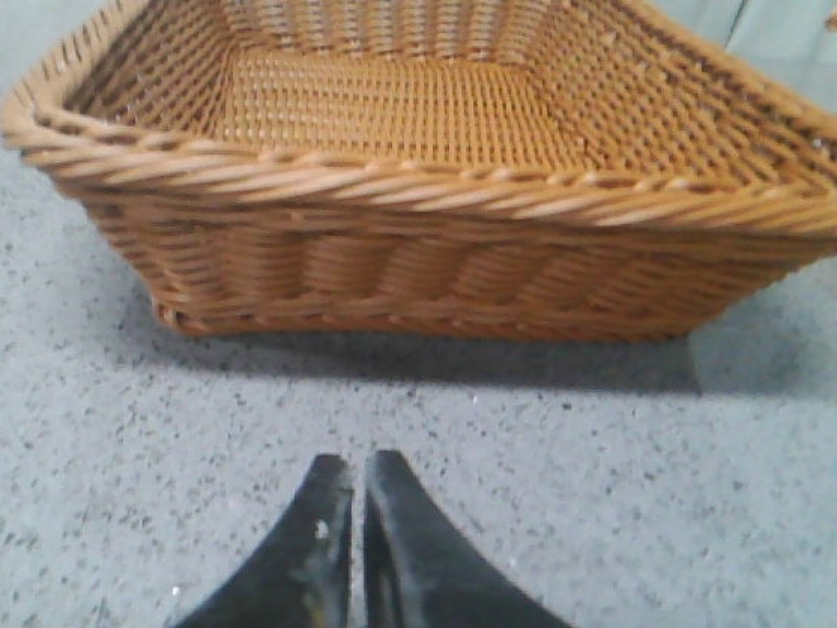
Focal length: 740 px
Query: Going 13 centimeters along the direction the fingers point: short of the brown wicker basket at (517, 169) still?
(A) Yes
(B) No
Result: (B)
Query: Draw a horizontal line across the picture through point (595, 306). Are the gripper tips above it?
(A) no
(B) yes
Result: (A)
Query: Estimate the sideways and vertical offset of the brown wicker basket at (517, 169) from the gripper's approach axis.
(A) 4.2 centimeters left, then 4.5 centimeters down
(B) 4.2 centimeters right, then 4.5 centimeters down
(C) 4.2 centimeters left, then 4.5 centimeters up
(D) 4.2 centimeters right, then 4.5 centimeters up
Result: (D)
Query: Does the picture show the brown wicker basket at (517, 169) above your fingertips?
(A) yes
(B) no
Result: (A)
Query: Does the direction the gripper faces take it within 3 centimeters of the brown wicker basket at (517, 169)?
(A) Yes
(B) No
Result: (B)
